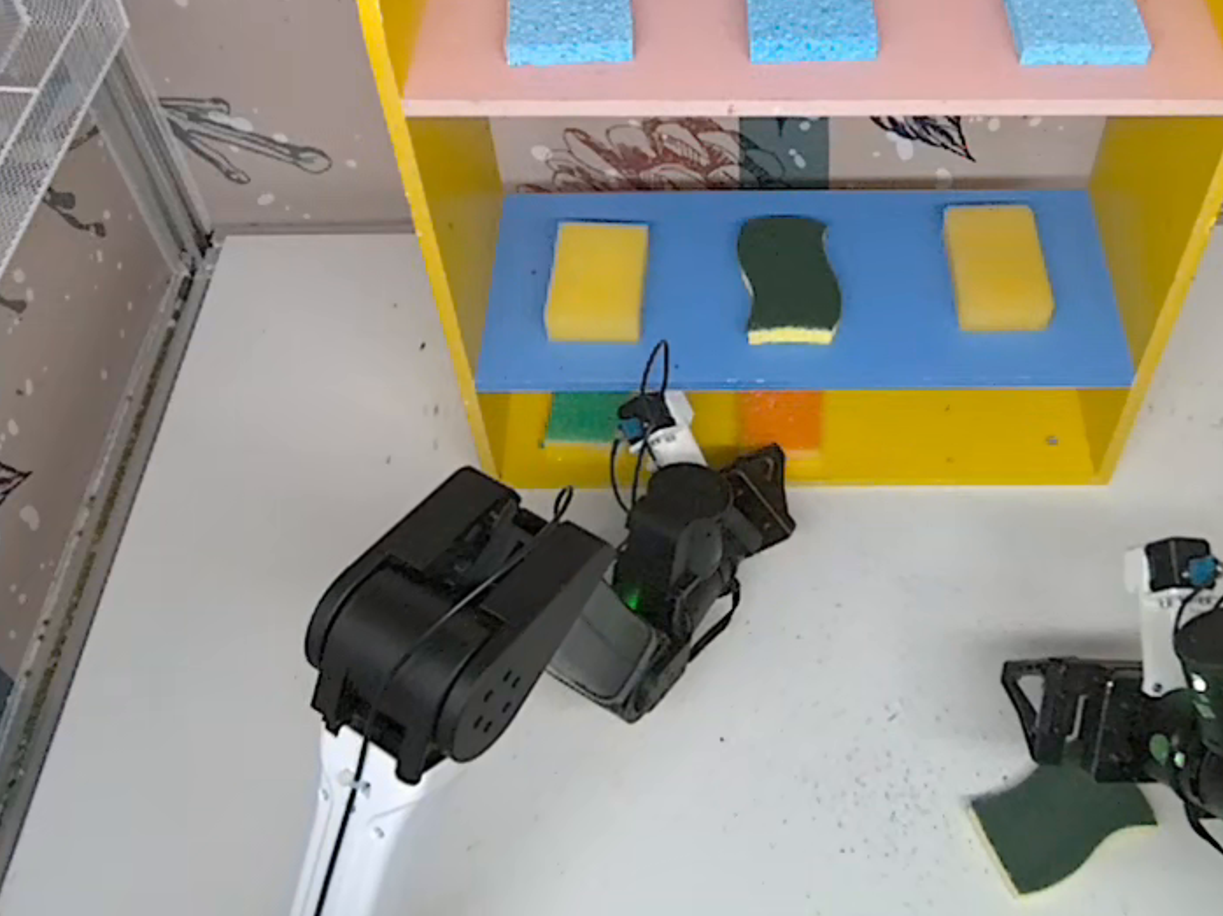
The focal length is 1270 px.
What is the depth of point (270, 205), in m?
1.26
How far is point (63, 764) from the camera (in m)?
0.91
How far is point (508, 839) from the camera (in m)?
0.86
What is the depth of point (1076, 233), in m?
1.02
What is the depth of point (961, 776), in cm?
89.1
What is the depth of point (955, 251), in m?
0.99
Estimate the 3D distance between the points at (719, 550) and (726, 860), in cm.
21.2
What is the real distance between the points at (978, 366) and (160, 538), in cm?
66.4
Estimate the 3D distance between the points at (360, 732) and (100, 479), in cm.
64.9
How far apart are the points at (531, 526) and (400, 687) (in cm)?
11.6
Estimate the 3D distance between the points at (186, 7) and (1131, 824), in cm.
97.9
